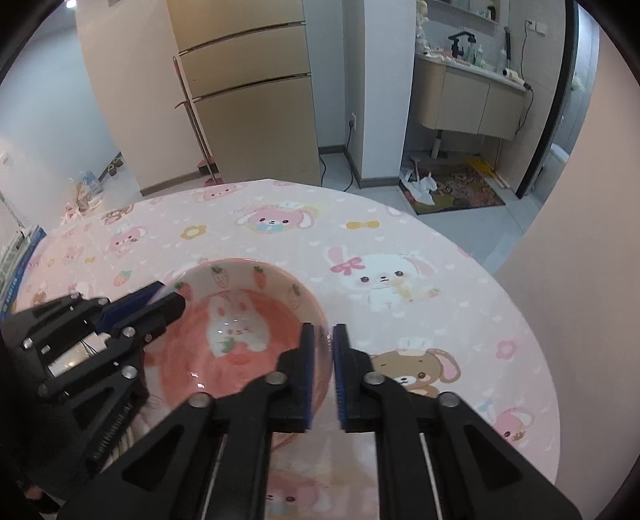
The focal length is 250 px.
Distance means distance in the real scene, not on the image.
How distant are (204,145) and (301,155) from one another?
619mm

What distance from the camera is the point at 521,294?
30.7 cm

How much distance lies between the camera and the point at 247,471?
0.040 meters

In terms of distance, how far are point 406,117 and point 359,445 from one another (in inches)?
52.42

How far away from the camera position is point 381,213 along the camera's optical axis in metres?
0.267

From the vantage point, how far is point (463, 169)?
152.3 cm

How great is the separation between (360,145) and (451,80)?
0.639 m

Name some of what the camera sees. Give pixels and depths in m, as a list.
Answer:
- bowl (240, 332): 0.164 m

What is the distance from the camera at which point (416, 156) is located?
159.7 centimetres

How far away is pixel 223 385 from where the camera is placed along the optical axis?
14.9cm

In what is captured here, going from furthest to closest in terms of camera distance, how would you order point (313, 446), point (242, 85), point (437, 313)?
1. point (242, 85)
2. point (437, 313)
3. point (313, 446)

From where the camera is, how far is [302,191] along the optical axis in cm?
29.8

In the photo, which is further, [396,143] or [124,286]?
[396,143]

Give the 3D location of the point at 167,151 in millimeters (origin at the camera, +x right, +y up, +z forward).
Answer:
(-1024, 788, 1303)

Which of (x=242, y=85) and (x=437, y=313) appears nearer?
(x=437, y=313)

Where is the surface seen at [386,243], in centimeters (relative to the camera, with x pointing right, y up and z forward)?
(6.9, 2.4, 24.2)

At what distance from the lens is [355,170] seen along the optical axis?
56.73 inches

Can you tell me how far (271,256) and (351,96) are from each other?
4.378 feet
